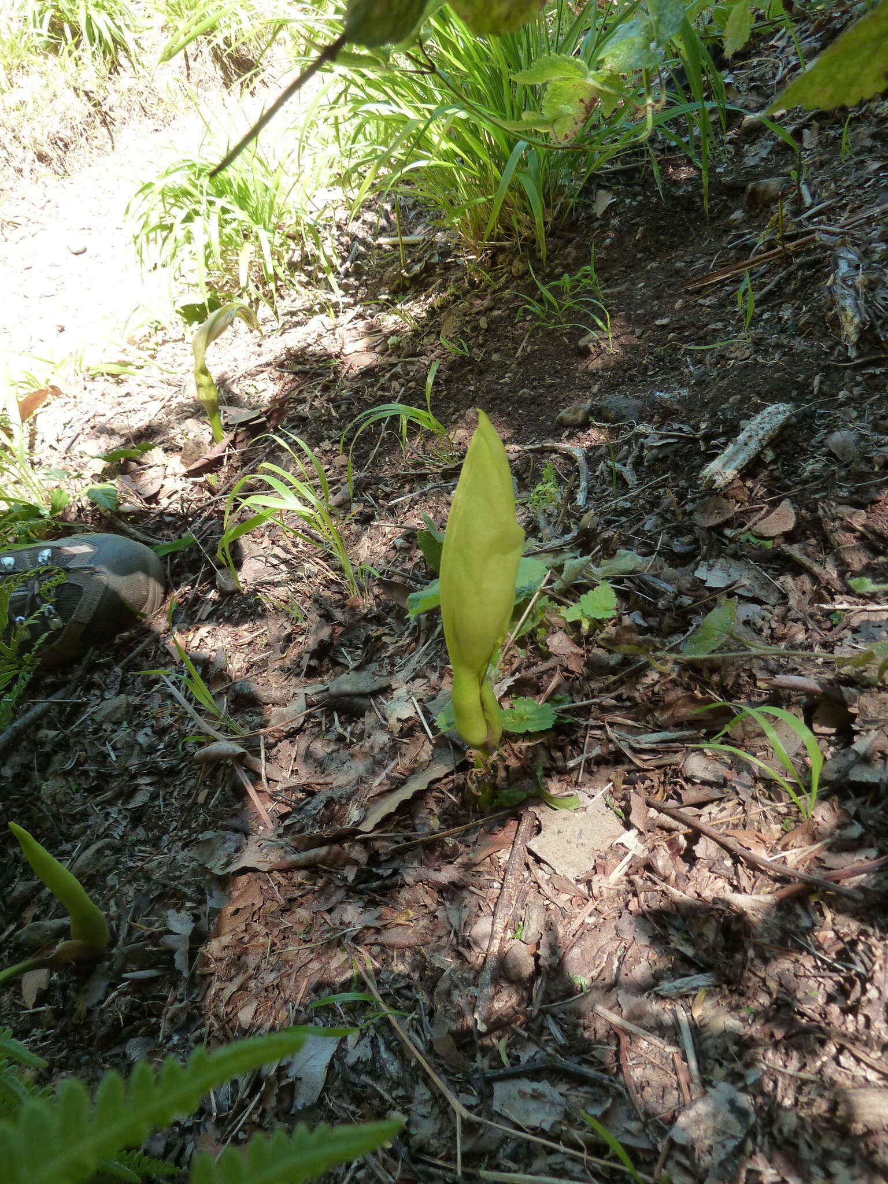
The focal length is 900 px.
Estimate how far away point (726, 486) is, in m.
0.728
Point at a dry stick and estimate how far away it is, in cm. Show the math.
Location: (503, 917)
Endpoints: (480, 1030), (529, 810)
Span in pixels = sqrt((529 - 480)^2 + (1030 - 810)^2) = 225 px
Physical span ≈ 14.0 cm
Distance = focal length * physical span / span in pixels = 900 * 14.0 / 225 = 56.0 cm
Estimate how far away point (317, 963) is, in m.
0.567
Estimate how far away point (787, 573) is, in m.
0.659
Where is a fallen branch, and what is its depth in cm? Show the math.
Location: (748, 854)
Endpoints: (644, 799), (855, 899)
Span in pixels = sqrt((855 - 644)^2 + (899 - 799)^2) = 233 px
Physical span ≈ 13.6 cm
Distance = focal length * physical span / span in pixels = 900 * 13.6 / 233 = 52.5 cm
